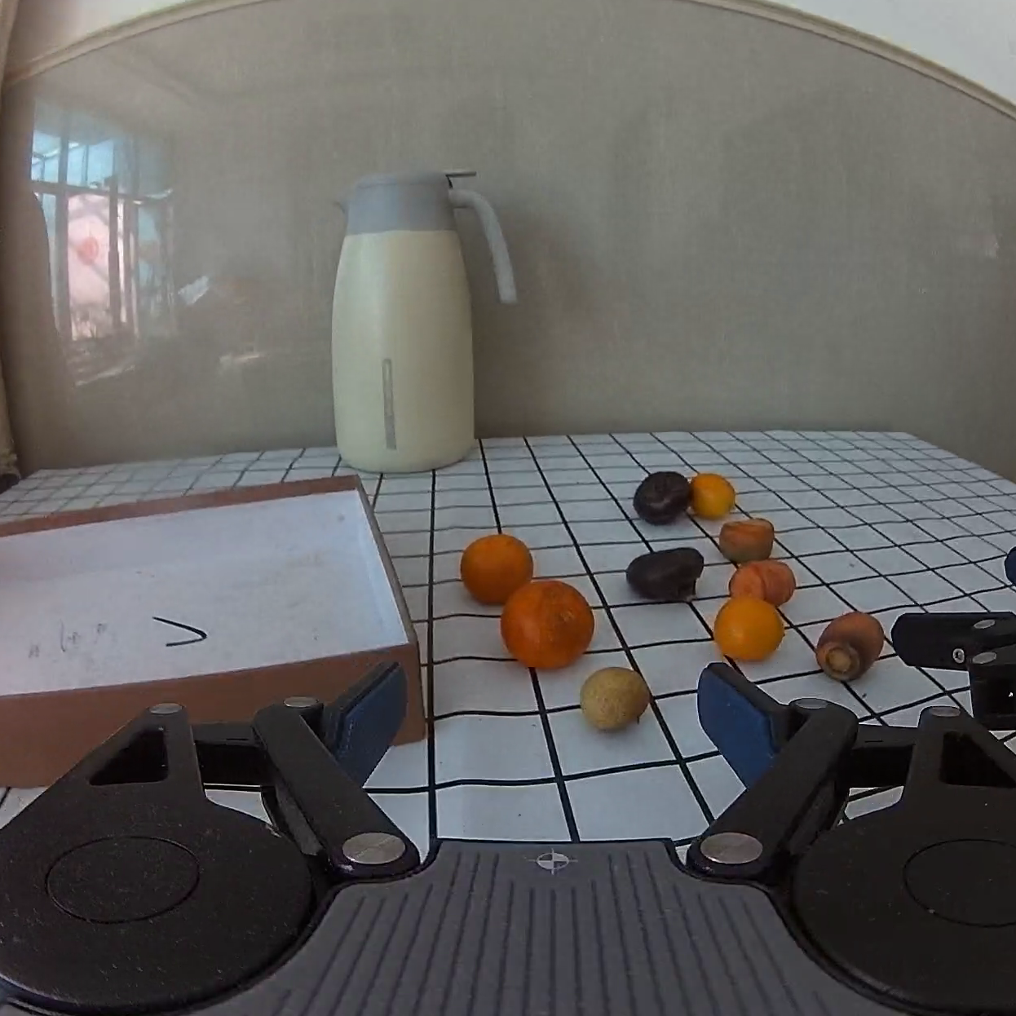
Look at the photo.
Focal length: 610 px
[request] How much is the width of the small tan fruit?
[reply] 2.8 centimetres
[request] Which is the far one, the small tan fruit or the cream thermos jug?
[reply] The cream thermos jug
[request] In the actual world, the cream thermos jug at pixel x=405, y=355 is how far from the small tan fruit at pixel x=613, y=699?
[reply] 37.6 centimetres
